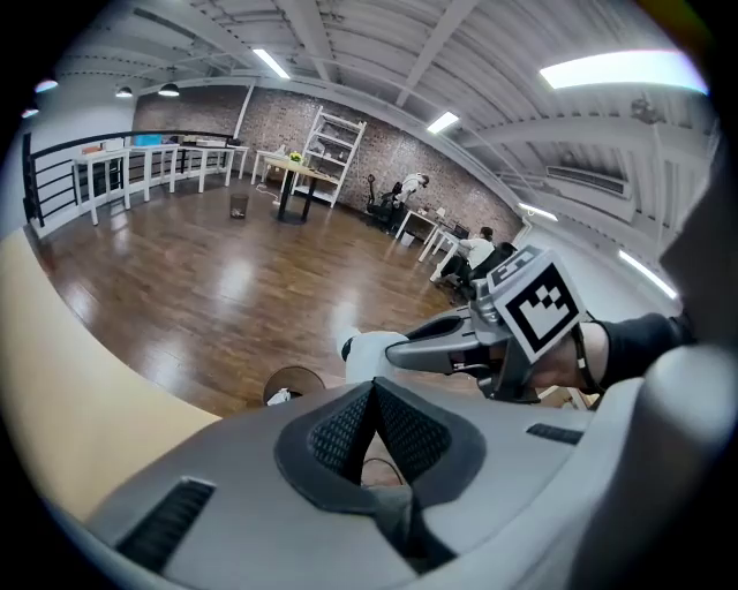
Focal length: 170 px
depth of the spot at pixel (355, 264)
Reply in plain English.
7 ft.
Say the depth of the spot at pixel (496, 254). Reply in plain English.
The depth is 6 ft.
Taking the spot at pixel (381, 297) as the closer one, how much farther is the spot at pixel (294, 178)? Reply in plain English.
Looks like 5 ft.
